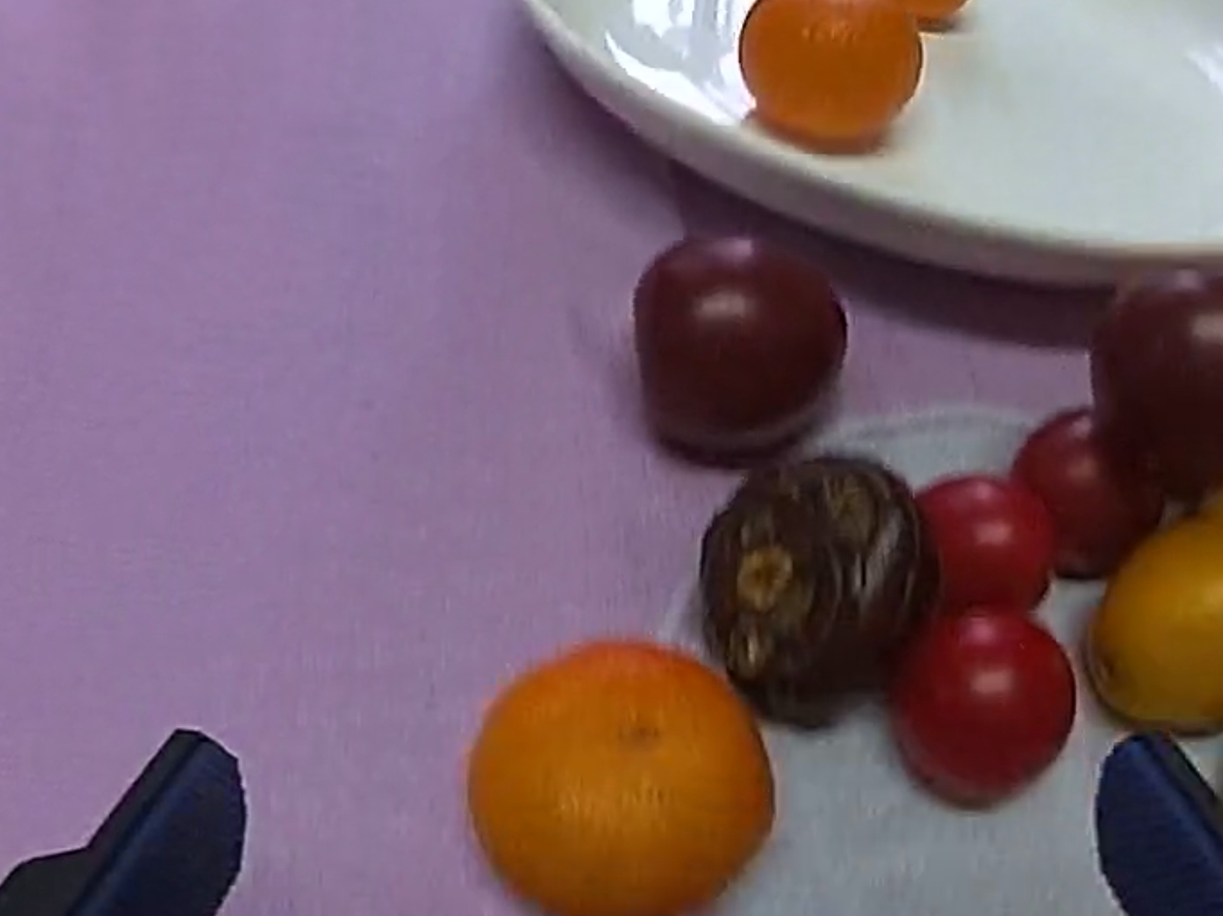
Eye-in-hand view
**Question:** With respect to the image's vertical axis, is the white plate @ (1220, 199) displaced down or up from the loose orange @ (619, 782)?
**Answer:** up

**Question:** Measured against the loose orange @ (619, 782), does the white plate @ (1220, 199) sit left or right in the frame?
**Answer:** right

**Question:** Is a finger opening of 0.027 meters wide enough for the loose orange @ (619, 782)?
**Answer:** no

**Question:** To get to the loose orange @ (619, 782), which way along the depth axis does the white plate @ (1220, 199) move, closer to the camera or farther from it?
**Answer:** closer

